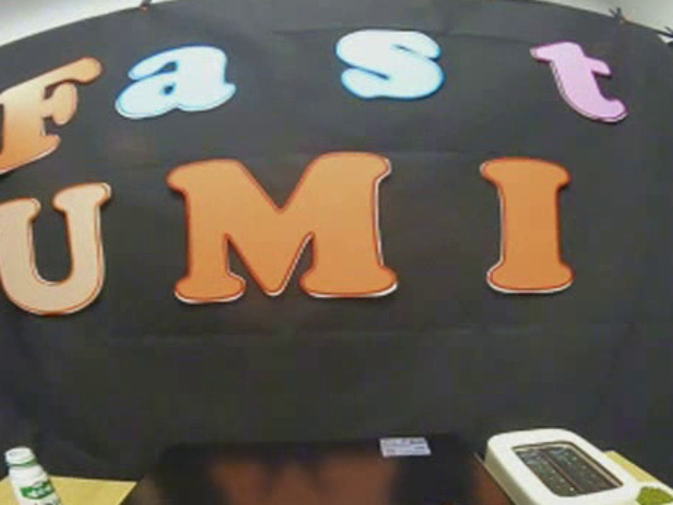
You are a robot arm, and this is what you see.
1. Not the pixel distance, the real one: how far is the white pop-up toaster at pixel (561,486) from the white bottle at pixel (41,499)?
62.0 cm
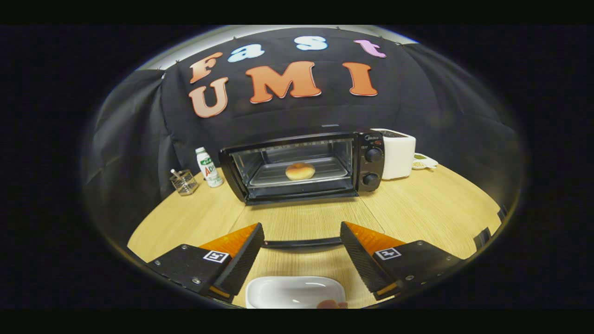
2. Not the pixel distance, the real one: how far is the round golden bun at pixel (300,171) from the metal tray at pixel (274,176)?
8.1 cm
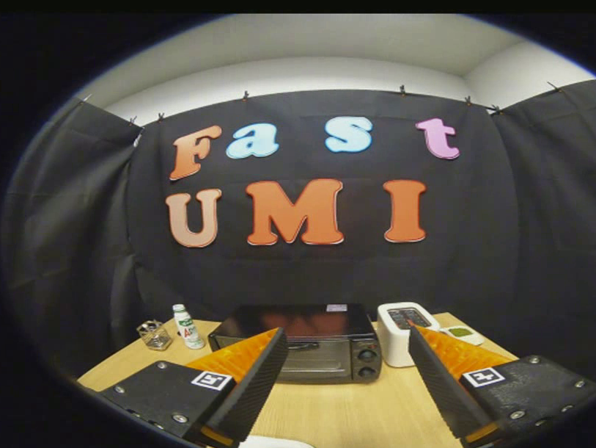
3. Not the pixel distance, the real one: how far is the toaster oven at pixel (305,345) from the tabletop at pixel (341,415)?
19.1 cm
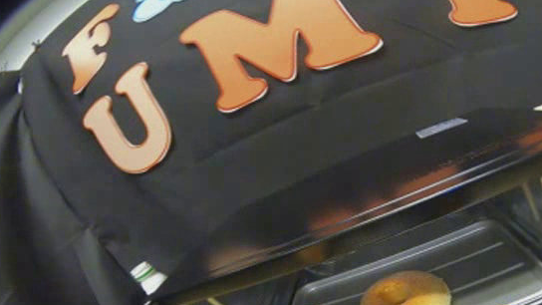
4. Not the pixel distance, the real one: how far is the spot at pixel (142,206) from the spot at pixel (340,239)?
82.6 cm
